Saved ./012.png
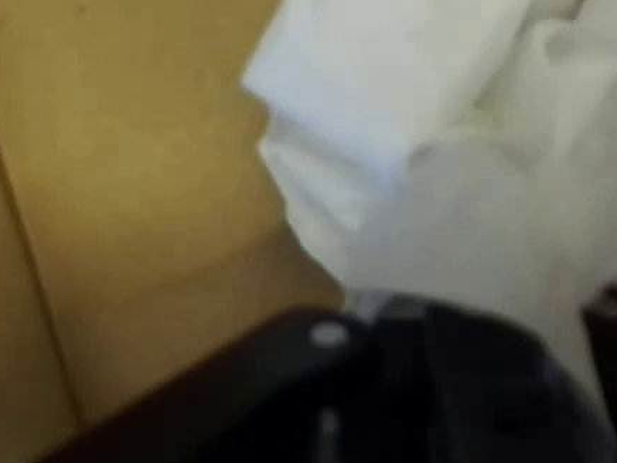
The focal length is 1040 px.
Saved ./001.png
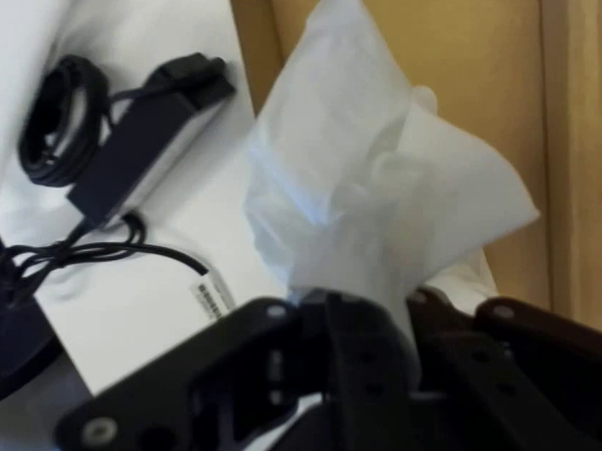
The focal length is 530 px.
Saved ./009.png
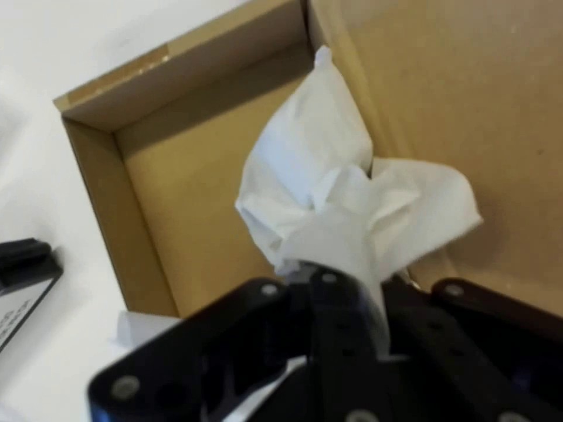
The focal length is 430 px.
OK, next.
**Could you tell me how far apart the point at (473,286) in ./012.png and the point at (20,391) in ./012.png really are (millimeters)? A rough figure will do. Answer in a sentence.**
The distance separating the point at (473,286) in ./012.png and the point at (20,391) in ./012.png is roughly 89mm.

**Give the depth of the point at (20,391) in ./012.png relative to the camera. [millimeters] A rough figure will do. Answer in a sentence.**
The point at (20,391) in ./012.png has a depth from the camera of 183mm.

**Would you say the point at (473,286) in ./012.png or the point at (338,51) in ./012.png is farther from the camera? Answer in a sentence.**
Comparing the point at (473,286) in ./012.png with the point at (338,51) in ./012.png, the object at greater depth is the point at (338,51) in ./012.png.

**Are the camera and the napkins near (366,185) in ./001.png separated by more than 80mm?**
Yes.

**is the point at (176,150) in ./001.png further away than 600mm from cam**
No.

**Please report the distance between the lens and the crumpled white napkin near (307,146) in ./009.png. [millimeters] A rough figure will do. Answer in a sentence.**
The depth of the crumpled white napkin near (307,146) in ./009.png is 152mm.

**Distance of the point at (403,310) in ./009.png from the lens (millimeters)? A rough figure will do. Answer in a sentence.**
The point at (403,310) in ./009.png lies at roughly 105mm from the camera.

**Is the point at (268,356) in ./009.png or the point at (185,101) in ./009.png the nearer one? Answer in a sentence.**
When the point at (268,356) in ./009.png and the point at (185,101) in ./009.png are compared by distance to the camera, the closer is the point at (268,356) in ./009.png.

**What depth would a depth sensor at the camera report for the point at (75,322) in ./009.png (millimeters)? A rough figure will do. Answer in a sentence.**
The point at (75,322) in ./009.png appears at a camera distance of 251mm.

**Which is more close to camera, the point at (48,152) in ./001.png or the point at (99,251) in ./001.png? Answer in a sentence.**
Of the point at (48,152) in ./001.png and the point at (99,251) in ./001.png, nearest the camera position is the point at (48,152) in ./001.png.

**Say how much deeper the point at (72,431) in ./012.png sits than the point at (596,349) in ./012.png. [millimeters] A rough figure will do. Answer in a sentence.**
The depth gap between the point at (596,349) in ./012.png and the farther point at (72,431) in ./012.png is 77mm.

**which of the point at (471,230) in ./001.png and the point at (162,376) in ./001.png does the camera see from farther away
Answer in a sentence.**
Looking at the point at (471,230) in ./001.png and the point at (162,376) in ./001.png, the one further back is the point at (471,230) in ./001.png.

